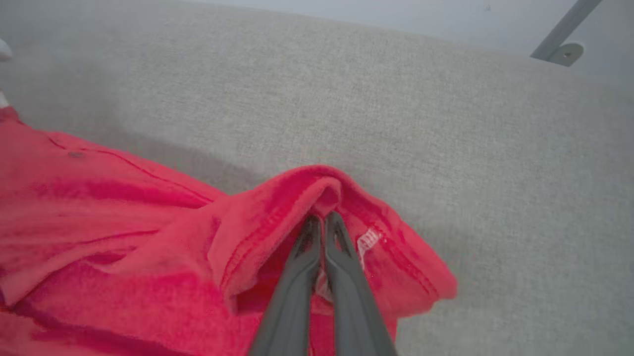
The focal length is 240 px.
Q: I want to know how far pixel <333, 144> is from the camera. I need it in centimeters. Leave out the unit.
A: 20.5
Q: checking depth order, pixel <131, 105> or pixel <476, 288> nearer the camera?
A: pixel <476, 288>
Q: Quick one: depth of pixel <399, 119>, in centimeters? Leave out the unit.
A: 21.6
